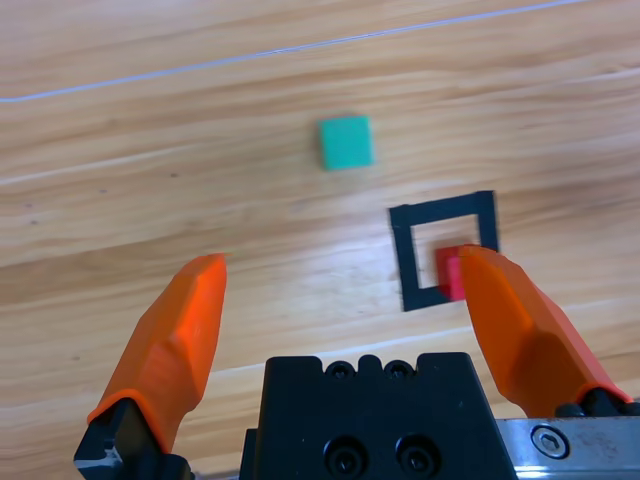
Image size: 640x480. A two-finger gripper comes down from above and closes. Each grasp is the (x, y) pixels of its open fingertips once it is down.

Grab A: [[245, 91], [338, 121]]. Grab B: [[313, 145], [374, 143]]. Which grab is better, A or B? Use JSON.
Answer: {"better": "B", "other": "finger_hits_object"}

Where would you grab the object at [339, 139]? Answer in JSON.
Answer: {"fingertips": [[309, 148], [378, 144]]}

